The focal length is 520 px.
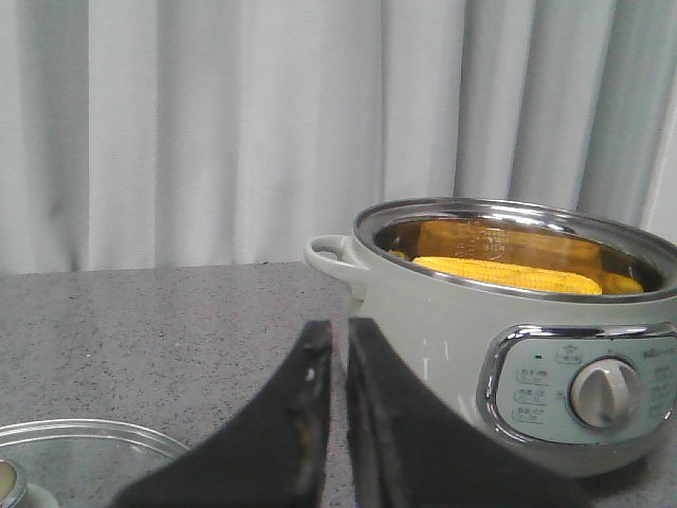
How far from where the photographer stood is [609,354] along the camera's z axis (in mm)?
288

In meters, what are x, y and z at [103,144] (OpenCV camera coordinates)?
(-0.271, -0.102, 0.604)

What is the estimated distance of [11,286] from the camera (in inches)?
23.39

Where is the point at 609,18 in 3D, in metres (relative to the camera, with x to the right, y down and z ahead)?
(0.373, -0.296, 0.727)

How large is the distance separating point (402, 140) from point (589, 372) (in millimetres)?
462

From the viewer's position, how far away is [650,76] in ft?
2.58

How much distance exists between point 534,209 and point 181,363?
0.35m

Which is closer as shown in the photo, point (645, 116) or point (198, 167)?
point (198, 167)

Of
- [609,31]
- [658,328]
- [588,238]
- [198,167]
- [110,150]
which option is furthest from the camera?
[609,31]

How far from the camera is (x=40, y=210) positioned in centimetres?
61.3

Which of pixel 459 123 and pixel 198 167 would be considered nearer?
pixel 198 167

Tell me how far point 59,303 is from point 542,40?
69.4 cm

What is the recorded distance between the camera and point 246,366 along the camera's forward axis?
0.46 meters

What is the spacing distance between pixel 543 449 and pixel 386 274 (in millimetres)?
136

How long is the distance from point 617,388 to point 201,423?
10.92 inches

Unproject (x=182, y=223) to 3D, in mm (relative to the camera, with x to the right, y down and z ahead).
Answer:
(-200, -12, 667)

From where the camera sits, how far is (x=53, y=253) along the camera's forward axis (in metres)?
0.64

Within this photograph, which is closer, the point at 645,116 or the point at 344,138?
the point at 344,138

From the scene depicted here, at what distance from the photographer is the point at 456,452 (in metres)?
0.06

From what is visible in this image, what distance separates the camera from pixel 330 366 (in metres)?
0.09

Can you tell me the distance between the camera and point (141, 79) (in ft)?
1.92

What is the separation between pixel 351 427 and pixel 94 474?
298 millimetres

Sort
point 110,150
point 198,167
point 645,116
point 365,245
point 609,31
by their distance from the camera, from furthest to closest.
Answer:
point 645,116, point 609,31, point 198,167, point 110,150, point 365,245
